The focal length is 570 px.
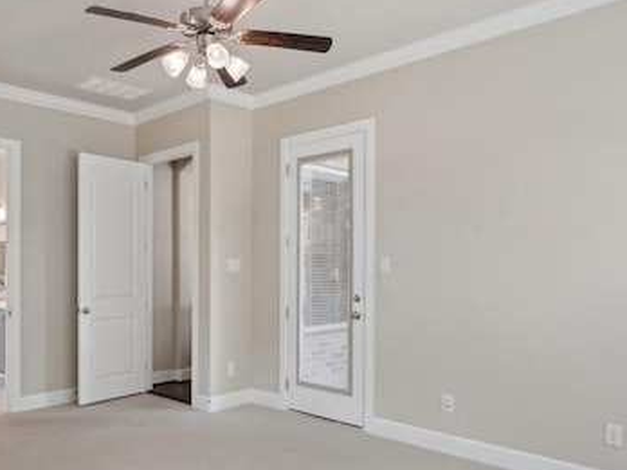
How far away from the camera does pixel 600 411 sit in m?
3.52

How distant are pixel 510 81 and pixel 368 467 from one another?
103 inches

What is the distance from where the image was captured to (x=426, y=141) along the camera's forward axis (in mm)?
4319

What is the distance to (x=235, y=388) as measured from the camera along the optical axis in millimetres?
5081

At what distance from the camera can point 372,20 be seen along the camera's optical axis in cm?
385

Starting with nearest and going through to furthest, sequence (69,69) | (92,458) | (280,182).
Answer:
(92,458)
(69,69)
(280,182)

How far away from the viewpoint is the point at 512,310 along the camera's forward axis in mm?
3866

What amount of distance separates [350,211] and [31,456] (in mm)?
2964

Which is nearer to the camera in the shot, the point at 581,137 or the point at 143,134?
the point at 581,137

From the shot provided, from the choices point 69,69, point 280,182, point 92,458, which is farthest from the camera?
point 280,182

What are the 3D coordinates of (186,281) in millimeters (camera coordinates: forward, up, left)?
(6259, -527, 1438)

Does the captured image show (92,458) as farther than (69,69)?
No

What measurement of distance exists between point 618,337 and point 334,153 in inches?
92.0

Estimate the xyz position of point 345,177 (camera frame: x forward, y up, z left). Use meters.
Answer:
(4.75, 0.45, -0.22)

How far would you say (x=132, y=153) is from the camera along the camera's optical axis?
5.70 metres

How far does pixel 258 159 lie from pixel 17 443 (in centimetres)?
315

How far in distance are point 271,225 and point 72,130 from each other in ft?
6.80

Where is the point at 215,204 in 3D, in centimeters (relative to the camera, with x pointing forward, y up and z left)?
(499, 27, 88)

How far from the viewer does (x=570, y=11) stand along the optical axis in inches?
147

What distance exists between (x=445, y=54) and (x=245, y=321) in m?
2.71

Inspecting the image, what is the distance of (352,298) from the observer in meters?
4.60

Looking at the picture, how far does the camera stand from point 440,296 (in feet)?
13.7

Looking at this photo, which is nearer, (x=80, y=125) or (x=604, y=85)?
(x=604, y=85)
